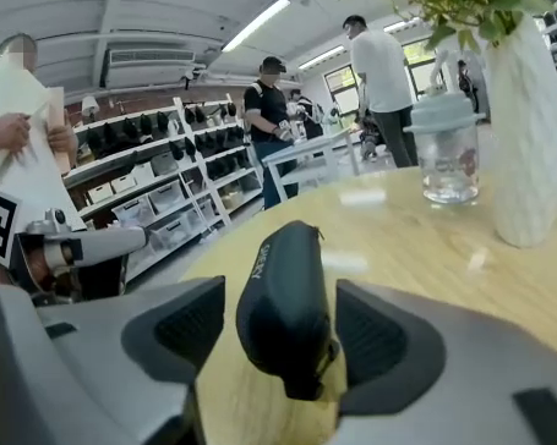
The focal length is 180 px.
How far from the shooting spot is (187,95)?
9.002 feet

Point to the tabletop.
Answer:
[496,290]

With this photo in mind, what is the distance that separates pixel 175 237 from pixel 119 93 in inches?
96.98

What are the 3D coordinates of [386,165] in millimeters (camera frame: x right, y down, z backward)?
(1809, -897, -2702)

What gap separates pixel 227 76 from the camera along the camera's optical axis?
9.698 feet

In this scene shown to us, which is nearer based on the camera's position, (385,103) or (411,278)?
(411,278)

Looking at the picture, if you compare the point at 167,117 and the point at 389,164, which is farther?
the point at 389,164

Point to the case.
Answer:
(280, 295)

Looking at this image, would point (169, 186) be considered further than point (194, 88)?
No

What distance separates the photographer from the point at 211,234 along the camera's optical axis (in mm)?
2729

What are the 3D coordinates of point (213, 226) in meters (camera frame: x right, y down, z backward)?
(-1.081, 0.090, -3.007)

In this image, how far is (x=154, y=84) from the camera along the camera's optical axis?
2233 millimetres

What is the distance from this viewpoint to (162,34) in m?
1.44

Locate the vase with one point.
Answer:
(522,143)

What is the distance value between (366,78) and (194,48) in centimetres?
289.9

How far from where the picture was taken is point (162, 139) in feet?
6.75

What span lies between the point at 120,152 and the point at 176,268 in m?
1.57

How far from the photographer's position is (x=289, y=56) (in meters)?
3.45

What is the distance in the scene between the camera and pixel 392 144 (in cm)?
146.4

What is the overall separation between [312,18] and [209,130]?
2955 mm
